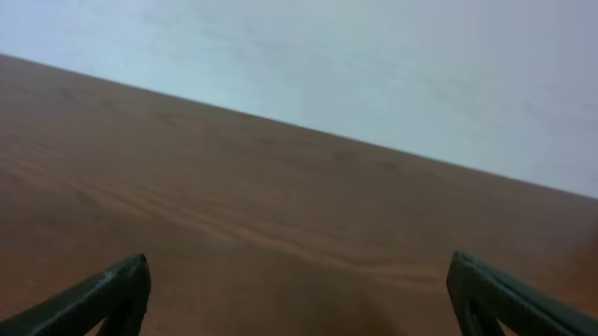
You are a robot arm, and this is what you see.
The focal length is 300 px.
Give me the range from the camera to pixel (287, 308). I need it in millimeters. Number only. 268
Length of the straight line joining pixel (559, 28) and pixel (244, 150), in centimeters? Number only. 51.3
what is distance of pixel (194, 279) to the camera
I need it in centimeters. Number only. 27.6
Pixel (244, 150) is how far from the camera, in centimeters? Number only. 49.1
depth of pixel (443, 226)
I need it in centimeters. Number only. 41.3
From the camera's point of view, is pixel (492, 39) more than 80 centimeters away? no
